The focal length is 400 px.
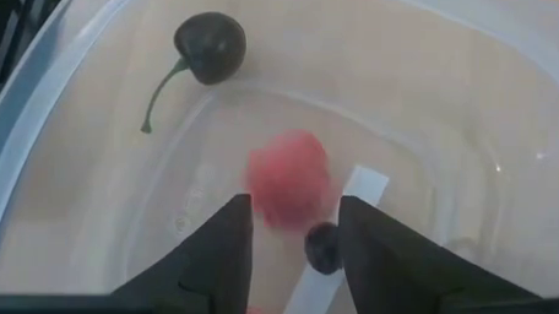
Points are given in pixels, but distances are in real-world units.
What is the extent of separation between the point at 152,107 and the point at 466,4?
0.128 meters

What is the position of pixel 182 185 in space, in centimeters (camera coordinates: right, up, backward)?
(-3.9, -1.1, -15.6)

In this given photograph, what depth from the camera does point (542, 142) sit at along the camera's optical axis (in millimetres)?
130

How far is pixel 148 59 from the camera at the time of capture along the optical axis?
0.566ft

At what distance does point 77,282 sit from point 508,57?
0.183m

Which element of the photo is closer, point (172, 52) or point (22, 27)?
point (172, 52)

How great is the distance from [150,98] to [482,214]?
0.439 feet

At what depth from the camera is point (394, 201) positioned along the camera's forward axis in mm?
136

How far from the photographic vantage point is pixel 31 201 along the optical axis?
6.80 inches

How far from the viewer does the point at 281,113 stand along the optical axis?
0.500ft

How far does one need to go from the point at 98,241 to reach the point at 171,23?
9.8 centimetres

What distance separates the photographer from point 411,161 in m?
0.138

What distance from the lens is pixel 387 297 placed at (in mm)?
81

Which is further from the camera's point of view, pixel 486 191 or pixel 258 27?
pixel 258 27

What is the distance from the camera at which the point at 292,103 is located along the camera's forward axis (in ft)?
0.499

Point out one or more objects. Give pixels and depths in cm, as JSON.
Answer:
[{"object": "tupperware", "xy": [509, 68], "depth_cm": 13.7}]

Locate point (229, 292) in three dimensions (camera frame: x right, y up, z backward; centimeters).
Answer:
(-0.9, -2.5, -7.2)

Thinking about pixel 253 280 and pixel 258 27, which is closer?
pixel 253 280
